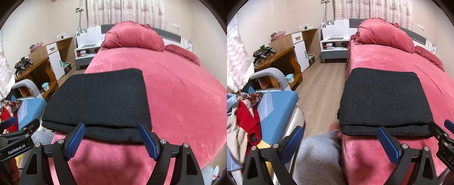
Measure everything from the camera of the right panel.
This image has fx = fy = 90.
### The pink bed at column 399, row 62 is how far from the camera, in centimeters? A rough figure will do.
52

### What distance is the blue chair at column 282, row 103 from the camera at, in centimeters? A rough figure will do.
47

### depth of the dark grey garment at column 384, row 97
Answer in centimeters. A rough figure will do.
22

